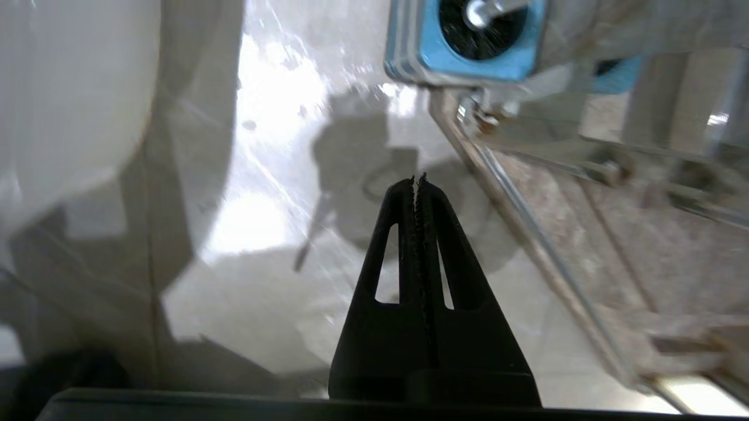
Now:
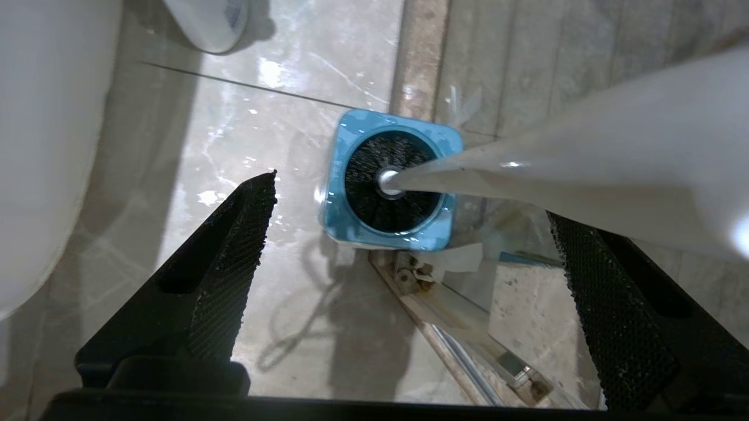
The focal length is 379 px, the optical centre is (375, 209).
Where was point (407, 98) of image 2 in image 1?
out of view
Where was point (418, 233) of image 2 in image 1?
[503, 61]
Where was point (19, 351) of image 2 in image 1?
[132, 203]
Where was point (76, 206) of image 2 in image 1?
[154, 66]
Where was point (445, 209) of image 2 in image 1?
[529, 36]
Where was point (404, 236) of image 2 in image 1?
[491, 64]
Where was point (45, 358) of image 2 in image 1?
[154, 209]
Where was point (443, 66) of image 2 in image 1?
out of view
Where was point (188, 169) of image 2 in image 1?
[253, 23]
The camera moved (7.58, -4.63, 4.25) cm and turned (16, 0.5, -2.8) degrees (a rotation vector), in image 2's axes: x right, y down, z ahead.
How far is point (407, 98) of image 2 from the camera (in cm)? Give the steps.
In image 1: out of view, so can't triangulate
Depth by eye ≈ 42.8 cm
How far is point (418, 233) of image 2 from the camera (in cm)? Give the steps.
In image 1: (503, 61)
Lens distortion: small
Corrected for the turn = (503, 61) rotated by (-16, -0.5, 2.8) degrees = (496, 180)
Disparity in x = 496 - 418 = 78 px
Pixels from centre = 496 - 375 = 121 px
Depth = (focal length · move right - pixels from centre · move ahead) / disparity = (379 · 7.58 - 121 · 4.25) / 78 = (2872.82 - 514.25) / 78 = 2358.57 / 78 = 30.2 cm
